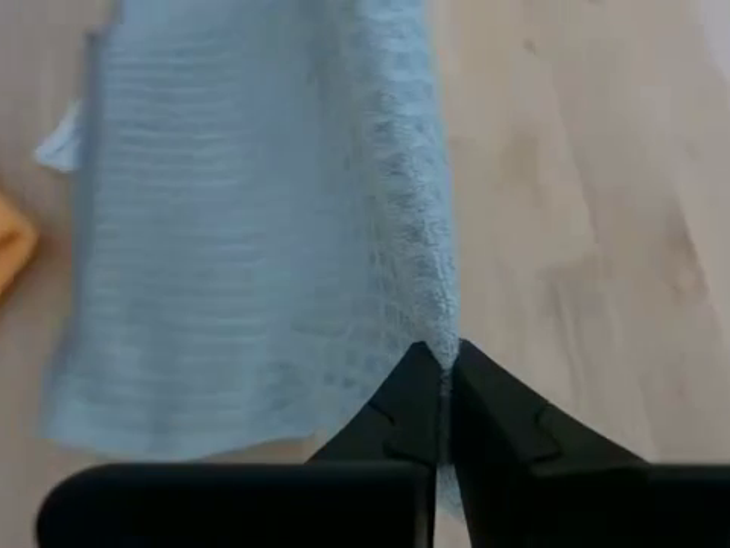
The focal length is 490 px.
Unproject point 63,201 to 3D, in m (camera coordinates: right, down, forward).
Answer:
(-0.115, -0.028, 0.192)

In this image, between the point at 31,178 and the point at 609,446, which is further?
the point at 31,178

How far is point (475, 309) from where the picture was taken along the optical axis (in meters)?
0.20

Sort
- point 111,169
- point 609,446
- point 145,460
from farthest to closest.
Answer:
point 111,169 → point 145,460 → point 609,446

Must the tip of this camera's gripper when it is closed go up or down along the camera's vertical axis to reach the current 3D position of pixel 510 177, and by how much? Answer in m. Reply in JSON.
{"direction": "up", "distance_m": 0.062}

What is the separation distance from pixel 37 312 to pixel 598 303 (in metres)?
0.22

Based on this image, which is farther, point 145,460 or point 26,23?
point 26,23

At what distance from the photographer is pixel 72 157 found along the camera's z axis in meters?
0.20

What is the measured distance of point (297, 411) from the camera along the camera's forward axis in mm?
180

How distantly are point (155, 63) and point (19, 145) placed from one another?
63 millimetres

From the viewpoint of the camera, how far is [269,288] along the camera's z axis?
193 mm

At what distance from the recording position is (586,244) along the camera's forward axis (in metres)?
0.21

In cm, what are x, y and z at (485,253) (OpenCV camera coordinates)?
(5.1, -0.9, 20.6)

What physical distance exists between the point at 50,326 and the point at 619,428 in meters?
0.22

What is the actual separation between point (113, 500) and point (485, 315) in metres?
0.18

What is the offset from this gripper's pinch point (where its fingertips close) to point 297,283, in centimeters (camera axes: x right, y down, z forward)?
(-4.2, -1.5, 8.3)

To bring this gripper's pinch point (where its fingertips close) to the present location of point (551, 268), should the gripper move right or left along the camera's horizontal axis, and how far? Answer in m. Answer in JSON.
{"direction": "right", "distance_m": 0.064}

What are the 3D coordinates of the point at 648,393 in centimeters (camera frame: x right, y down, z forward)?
(11.9, 5.0, 19.9)

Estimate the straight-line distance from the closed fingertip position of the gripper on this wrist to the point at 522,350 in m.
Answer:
0.10

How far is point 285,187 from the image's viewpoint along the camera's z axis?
20.3 centimetres

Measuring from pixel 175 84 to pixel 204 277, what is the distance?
0.287ft

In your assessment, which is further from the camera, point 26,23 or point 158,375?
point 26,23

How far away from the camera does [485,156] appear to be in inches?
8.56

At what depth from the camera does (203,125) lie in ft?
0.69

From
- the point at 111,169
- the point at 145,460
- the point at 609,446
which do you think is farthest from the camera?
the point at 111,169

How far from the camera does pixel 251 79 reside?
216mm

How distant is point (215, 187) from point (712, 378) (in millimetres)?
227
